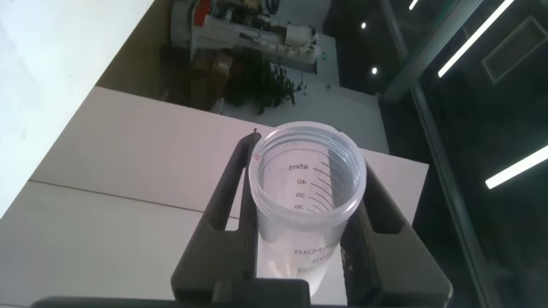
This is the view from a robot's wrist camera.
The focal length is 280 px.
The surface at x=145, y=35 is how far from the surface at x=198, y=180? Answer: 200.3 cm
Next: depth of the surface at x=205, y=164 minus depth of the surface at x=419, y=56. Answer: -283.1 cm
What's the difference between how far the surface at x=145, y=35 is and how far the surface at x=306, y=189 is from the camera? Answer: 237.0 cm
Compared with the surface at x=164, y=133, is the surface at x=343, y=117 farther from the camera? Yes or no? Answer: yes
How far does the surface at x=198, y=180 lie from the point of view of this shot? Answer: 111.4 cm
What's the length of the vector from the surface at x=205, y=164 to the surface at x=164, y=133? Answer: 19.7 cm
